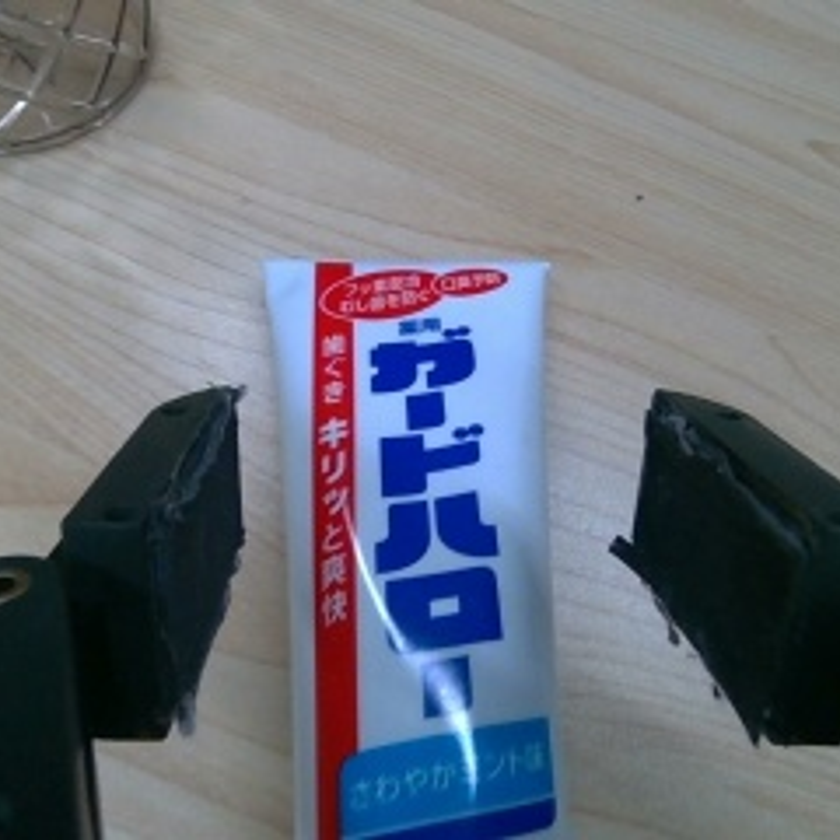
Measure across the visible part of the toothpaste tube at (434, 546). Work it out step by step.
Actual span ≈ 4.2 cm
Opposite edges: (290, 552), (549, 543)
Span in pixels = √((549 − 290)² + (552 − 543)²) = 259 px
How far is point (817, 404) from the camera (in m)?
0.168
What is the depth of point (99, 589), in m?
0.068
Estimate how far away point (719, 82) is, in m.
0.202
